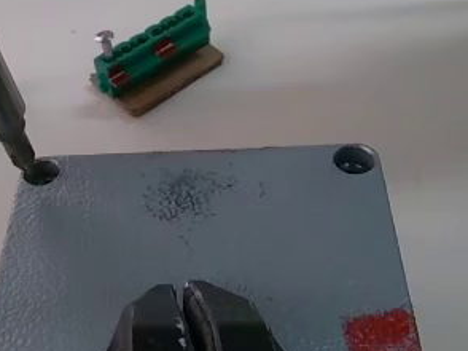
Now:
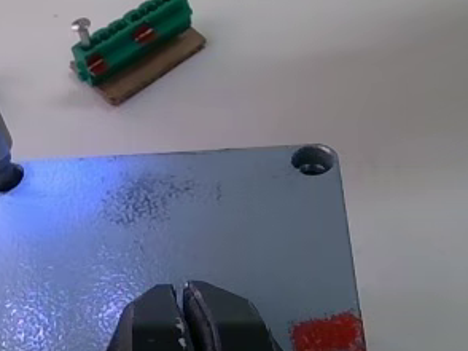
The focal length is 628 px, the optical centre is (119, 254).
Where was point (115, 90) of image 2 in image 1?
[135, 102]
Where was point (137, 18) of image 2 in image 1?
[158, 32]
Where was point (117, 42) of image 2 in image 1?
[138, 55]
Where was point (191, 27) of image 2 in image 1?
[210, 44]
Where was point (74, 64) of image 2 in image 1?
[94, 76]
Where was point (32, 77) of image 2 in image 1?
[52, 88]
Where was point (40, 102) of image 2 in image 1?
[61, 113]
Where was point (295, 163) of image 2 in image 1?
[336, 162]
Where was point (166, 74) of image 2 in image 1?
[186, 87]
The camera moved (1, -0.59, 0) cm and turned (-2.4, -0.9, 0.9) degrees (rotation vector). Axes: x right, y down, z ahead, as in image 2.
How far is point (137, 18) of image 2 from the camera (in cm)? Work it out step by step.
Same point in image 1: (158, 32)
Lens distortion: small
With the camera's turn undone = (158, 32) rotated by (2.4, 0.9, -0.9) degrees = (165, 1)
Parallax in x = 165 - 137 = 28 px
Pixels from centre = 165 - 119 = 46 px
Depth = (focal length × move right - pixels from centre × move ahead) / parallax = (628 × 1 - 46 × 0) / 28 = (628 - 0) / 28 = 628 / 28 = 22.4 cm
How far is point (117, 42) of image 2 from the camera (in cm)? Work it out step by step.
Same point in image 1: (138, 55)
Lens distortion: small
With the camera's turn undone = (138, 55) rotated by (2.4, 0.9, -0.9) degrees = (145, 25)
Parallax in x = 145 - 117 = 28 px
Pixels from centre = 145 - 119 = 26 px
Depth = (focal length × move right - pixels from centre × move ahead) / parallax = (628 × 1 - 26 × 0) / 28 = (628 - 0) / 28 = 628 / 28 = 22.4 cm
